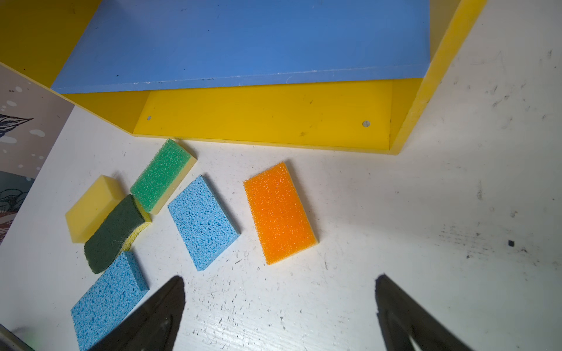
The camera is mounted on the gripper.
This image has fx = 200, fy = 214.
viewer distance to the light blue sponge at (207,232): 292 mm
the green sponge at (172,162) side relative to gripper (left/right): Left
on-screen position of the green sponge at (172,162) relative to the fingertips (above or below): Above
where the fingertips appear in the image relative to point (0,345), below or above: Above
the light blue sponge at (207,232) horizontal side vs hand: Left
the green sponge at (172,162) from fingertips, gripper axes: Left: 185 mm, down: 54 mm and forward: 257 mm
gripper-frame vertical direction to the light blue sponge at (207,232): Down
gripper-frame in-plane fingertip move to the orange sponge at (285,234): Right: 9 mm and down: 93 mm
